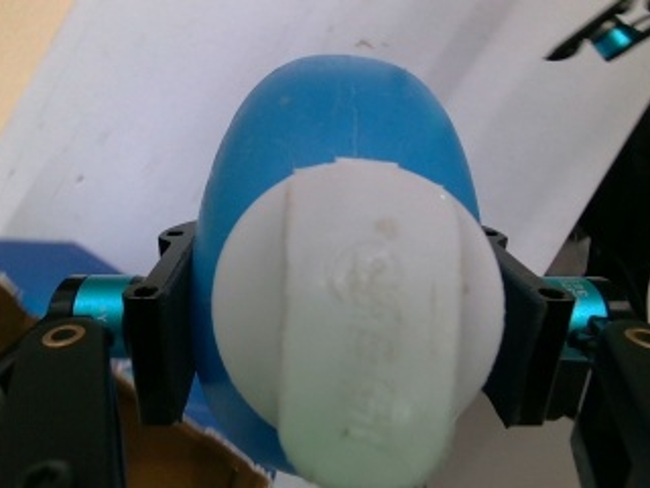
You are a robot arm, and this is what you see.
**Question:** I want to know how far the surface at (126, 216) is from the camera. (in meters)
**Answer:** Approximately 0.397 m.

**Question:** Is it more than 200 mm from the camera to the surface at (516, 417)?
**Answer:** No.

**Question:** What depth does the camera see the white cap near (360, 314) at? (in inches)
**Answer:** Approximately 2.1 in.

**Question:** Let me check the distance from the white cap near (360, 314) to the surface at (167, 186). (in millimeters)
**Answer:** Best guess: 381 mm.

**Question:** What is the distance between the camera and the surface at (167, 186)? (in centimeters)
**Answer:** Close to 39.8 cm.

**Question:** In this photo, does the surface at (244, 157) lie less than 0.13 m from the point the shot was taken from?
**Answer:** Yes.

